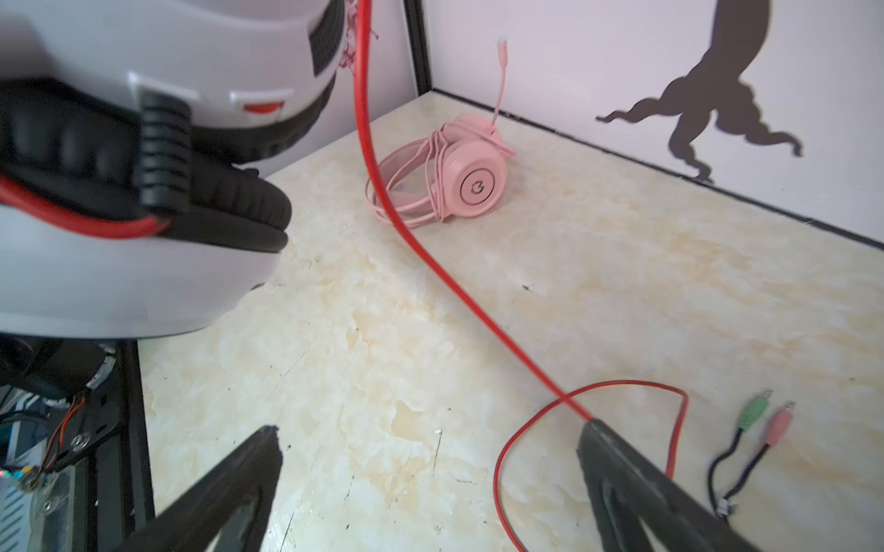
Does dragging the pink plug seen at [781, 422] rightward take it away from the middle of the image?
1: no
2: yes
2

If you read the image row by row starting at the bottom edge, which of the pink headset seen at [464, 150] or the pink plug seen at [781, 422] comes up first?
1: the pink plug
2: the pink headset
1

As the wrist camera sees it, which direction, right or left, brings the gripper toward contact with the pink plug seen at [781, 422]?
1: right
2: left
1

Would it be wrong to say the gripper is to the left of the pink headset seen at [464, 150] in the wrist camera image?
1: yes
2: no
2

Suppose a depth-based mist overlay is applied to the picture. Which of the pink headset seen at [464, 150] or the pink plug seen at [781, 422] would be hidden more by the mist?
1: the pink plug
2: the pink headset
2

